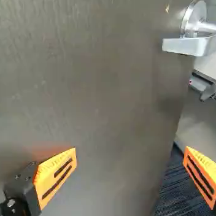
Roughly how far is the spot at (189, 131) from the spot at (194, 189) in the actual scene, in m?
0.436 m
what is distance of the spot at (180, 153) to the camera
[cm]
118.6 cm
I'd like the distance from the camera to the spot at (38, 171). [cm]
13.3 cm
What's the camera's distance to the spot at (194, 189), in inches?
36.5 in
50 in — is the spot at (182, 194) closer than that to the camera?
yes
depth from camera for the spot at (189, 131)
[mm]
1132 mm
